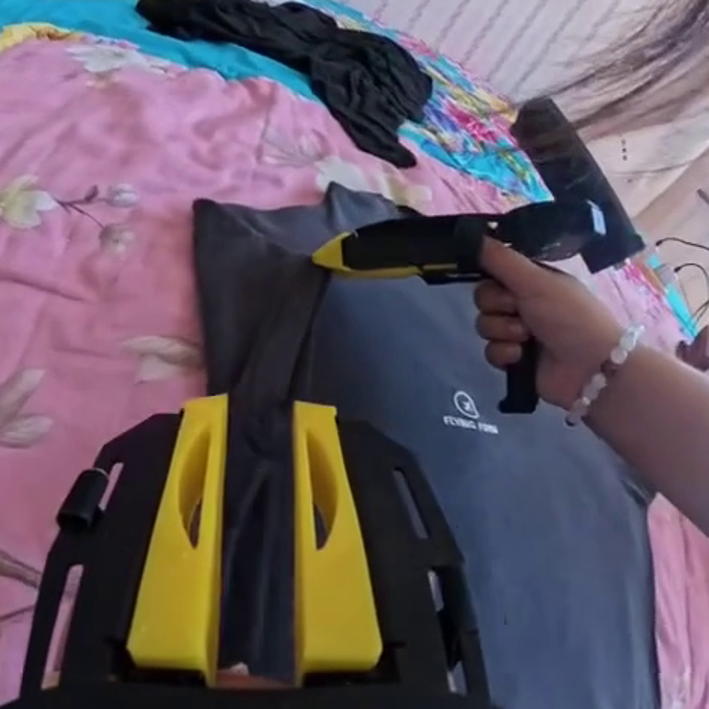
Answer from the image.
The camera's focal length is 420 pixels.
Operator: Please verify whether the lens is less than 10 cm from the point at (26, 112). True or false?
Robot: False
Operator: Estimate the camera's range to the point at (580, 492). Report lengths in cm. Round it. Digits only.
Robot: 38
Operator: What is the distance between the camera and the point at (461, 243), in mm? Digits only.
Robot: 243
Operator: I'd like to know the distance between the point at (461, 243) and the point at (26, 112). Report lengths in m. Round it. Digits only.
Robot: 0.42
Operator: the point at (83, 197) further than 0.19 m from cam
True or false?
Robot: True
